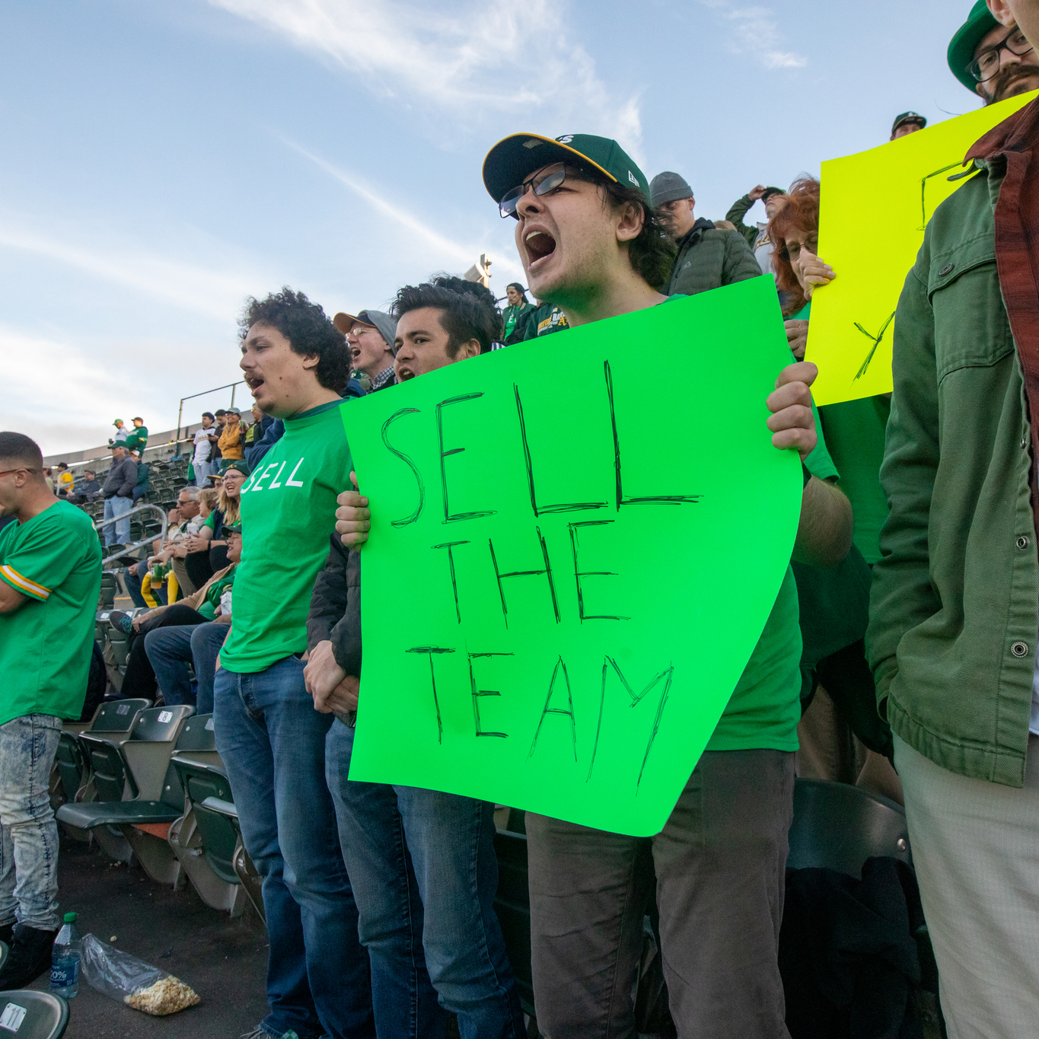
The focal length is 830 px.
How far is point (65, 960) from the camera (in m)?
3.21
